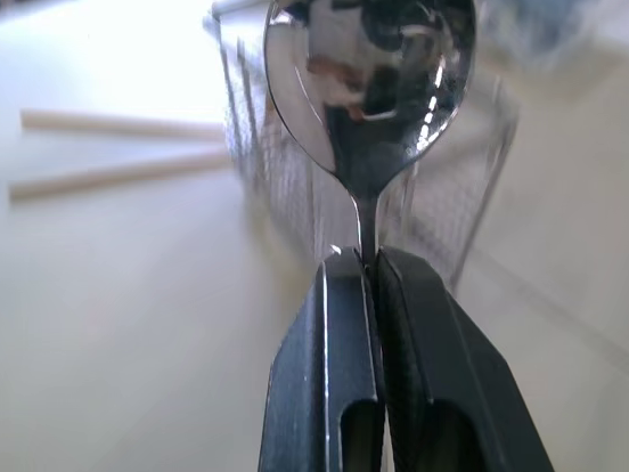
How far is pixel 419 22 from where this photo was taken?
106 mm

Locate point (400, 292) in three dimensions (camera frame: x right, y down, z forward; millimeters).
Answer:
(14, 9, 75)

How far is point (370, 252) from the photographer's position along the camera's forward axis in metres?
0.10

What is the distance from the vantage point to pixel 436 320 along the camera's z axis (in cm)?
6.9

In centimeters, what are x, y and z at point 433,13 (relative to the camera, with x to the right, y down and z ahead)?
(2.8, -5.3, 10.6)

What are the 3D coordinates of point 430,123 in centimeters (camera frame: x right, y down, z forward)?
(2.8, -2.7, 10.9)

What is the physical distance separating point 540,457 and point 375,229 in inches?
2.34

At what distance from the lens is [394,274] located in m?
0.08

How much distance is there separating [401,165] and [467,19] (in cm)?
3.7

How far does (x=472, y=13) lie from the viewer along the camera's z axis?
105mm

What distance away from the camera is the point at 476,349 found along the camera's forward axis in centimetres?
6.6

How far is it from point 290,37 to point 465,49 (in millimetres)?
42

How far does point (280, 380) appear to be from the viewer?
65mm

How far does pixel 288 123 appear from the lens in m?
0.11

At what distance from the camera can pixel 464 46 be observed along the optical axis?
0.11 m
